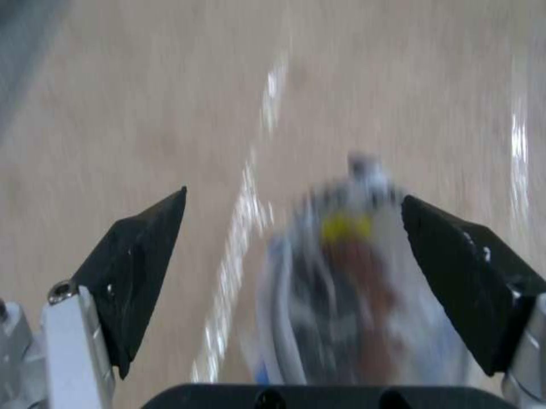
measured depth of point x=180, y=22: 69.8 cm
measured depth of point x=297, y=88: 67.8 cm
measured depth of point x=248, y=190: 60.8 cm
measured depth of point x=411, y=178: 64.6 cm
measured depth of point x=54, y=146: 59.9 cm
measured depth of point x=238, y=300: 55.2 cm
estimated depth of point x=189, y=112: 64.2 cm
